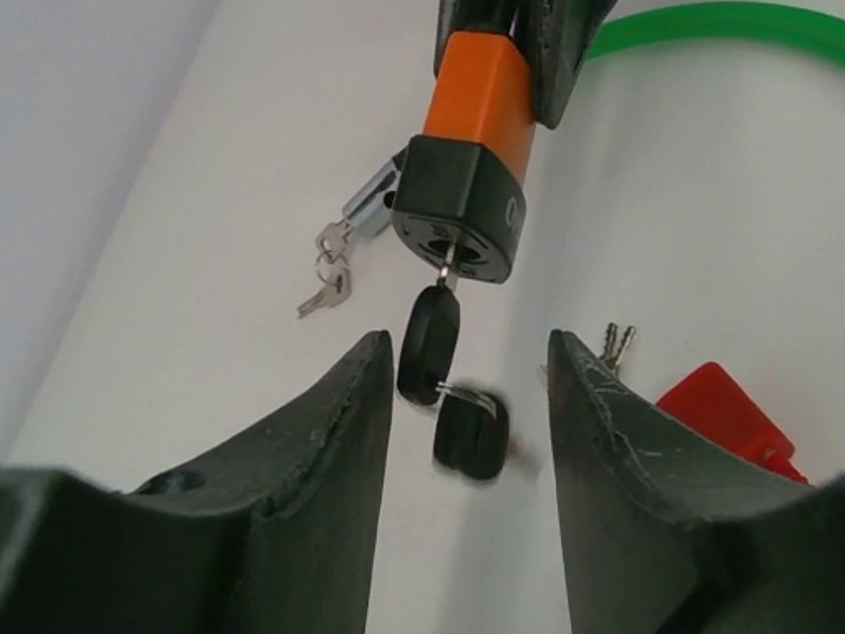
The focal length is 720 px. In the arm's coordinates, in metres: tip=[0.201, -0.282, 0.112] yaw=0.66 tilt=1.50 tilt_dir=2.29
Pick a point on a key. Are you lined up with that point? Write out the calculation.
Key: at (432, 339)
Where the gripper would land, going straight down: (469, 343)
Error right in the image ≈ 0.002 m
Error up in the image ≈ -0.005 m
Image right, in the arm's axes = (cos(yaw), sin(yaw)) = (cos(0.66), sin(0.66)) = (0.790, 0.613)
Image up, in the arm's axes = (-sin(yaw), cos(yaw)) = (-0.613, 0.790)
Move = error right × image right + error up × image up = 0.002 × (0.790, 0.613) + (-0.005) × (-0.613, 0.790) = (0.005, -0.003) m
New position = tip + move = (0.201, -0.282) + (0.005, -0.003) = (0.206, -0.285) m
Distance to move = √(0.005² + (-0.003)²) = 0.006 m
Lined up (within 0.02 m)? 0.006 < 0.02, so yes
